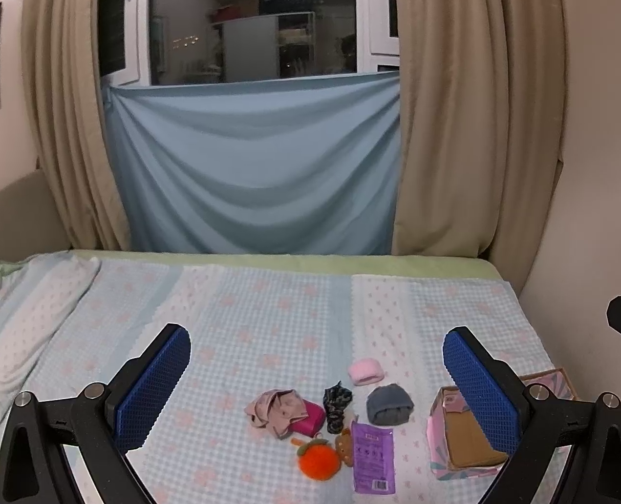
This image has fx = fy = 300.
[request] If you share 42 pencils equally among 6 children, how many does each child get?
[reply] Each child gets 7 pencils.
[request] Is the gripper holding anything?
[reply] No, it is holding nothing
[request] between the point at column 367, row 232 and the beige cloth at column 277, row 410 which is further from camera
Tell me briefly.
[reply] the point at column 367, row 232
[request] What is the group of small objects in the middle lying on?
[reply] A patterned bedspread
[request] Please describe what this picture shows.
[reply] Two black gripper fingers with blue pads reach over a bed with a checked, patterned cover, where small cloth items, a purple packet, an orange round object and an open box lie in front of a curtained window.
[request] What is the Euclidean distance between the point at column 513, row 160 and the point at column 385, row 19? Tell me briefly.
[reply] Close to 660 mm.
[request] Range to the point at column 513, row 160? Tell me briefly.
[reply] The camera is 763 mm from the point at column 513, row 160.
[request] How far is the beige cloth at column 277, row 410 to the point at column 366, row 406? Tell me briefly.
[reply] I'd say 177 mm.
